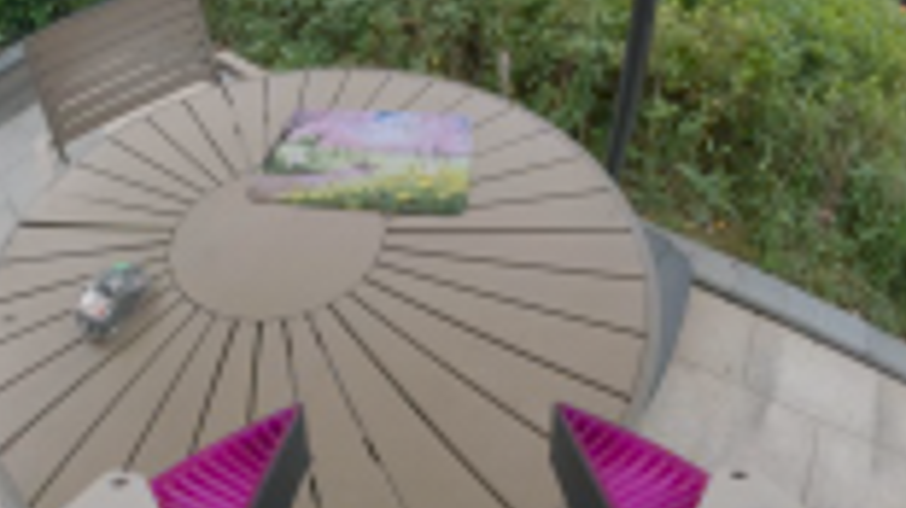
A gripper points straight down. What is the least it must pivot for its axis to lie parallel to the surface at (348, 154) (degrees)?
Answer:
89°
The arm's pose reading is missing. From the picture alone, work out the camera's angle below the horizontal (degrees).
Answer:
46°
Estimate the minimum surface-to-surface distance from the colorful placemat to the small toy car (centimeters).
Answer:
17 centimeters
